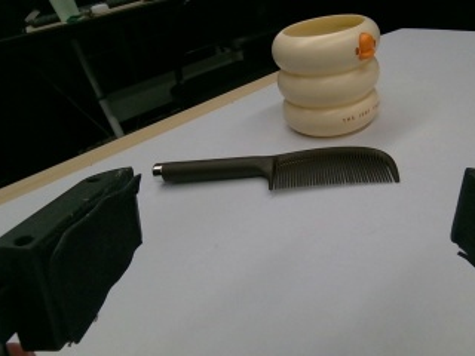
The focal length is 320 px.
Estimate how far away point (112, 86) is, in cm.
158.2
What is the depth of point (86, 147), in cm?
172.0
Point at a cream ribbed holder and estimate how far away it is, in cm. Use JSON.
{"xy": [324, 48], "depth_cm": 27.5}
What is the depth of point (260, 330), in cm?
17.3
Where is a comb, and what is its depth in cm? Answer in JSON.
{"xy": [328, 166], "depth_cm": 27.9}
